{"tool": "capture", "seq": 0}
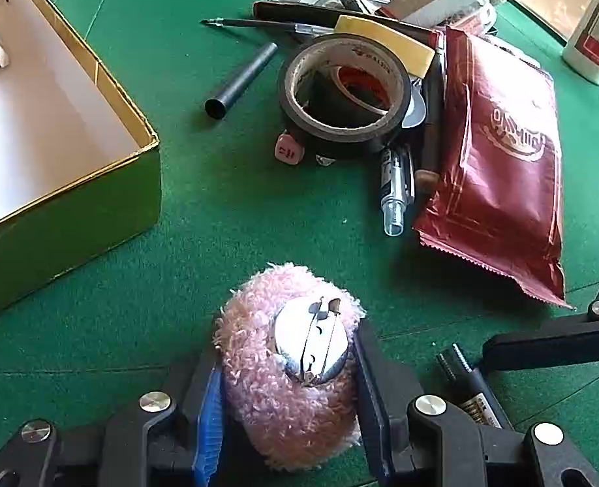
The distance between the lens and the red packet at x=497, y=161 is 17cm.
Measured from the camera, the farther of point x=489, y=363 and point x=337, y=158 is point x=337, y=158.
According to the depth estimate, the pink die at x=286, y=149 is 18cm from the camera.
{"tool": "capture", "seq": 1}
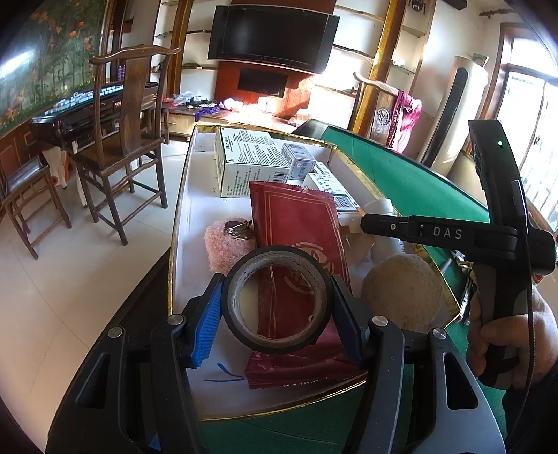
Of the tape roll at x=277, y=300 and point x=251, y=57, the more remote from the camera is point x=251, y=57.
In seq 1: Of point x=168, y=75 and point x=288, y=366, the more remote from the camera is point x=168, y=75.
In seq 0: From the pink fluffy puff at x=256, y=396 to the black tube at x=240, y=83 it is 17cm.
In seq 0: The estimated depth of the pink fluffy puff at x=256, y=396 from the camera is 9cm.
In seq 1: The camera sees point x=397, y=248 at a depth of 16cm.
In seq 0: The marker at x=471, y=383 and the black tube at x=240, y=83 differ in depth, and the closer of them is the marker.
